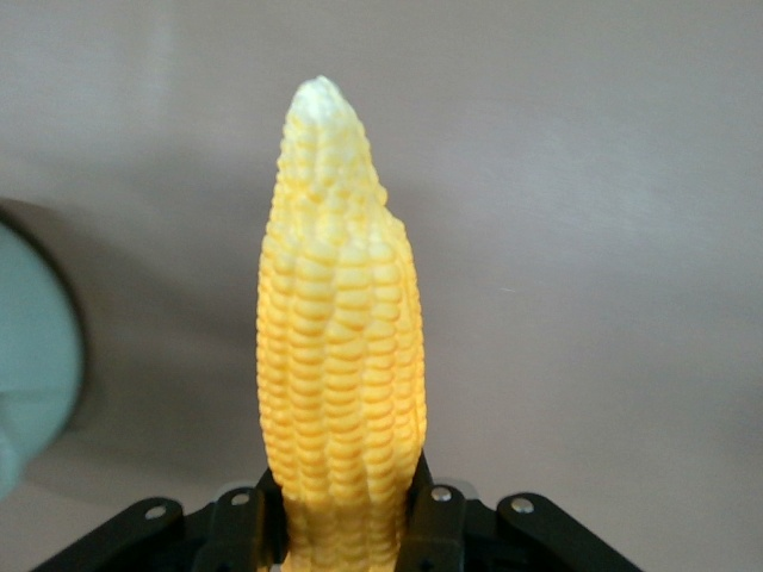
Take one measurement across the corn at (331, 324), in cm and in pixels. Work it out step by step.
True size ≈ 3.9 cm
Edge pixels: (257, 328), (420, 321)
Size in the image = √((420 − 257)² + (328 − 321)²) = 163 px
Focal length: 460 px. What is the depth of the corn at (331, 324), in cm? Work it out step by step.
Distance from the camera = focal length × true size ÷ size in the image = 460 × 3.9 ÷ 163 = 11.0 cm
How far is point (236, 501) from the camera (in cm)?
11.4
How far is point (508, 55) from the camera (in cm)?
31.8
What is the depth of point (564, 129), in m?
0.325
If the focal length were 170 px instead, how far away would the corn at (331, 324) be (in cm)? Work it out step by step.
Distance from the camera = focal length × true size ÷ size in the image = 170 × 3.9 ÷ 163 = 4.1 cm
